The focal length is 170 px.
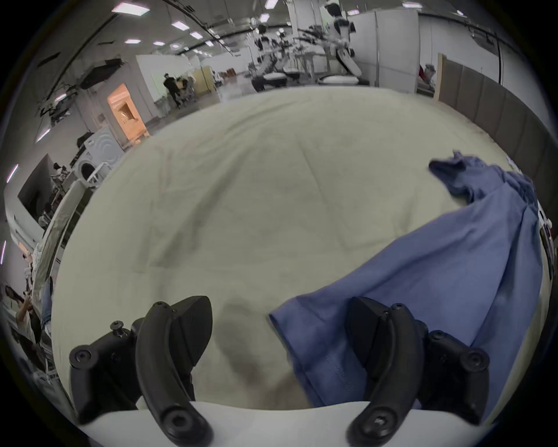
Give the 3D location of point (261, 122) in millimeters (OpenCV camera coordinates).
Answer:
(-36, -206, 293)

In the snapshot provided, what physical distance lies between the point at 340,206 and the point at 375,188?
4.7cm

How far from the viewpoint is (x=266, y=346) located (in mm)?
83

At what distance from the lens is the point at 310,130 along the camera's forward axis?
0.236 meters

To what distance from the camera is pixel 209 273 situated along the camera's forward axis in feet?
0.389

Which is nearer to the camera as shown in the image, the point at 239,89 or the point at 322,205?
the point at 322,205

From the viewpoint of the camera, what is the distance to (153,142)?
0.450 m

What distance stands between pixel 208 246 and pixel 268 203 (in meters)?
0.067

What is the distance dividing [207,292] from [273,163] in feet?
0.508

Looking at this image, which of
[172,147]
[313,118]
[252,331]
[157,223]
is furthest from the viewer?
[172,147]

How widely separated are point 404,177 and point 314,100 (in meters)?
0.363

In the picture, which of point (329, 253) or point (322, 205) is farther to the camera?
point (322, 205)

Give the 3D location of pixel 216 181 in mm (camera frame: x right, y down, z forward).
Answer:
(-77, -52, 189)

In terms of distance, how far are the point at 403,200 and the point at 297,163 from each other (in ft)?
0.402

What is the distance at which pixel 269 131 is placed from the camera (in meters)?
0.255

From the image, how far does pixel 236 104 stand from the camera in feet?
1.528

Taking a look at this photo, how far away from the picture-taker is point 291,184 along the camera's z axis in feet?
0.537

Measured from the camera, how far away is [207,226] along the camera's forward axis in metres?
0.148

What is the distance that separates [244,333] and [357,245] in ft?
0.327

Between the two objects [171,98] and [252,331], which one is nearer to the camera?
[252,331]

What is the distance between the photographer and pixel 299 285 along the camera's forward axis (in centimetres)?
10.3

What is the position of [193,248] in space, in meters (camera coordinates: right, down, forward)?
(-0.077, 0.021, 0.136)

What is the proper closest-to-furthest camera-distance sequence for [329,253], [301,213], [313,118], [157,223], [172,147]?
1. [329,253]
2. [301,213]
3. [157,223]
4. [313,118]
5. [172,147]
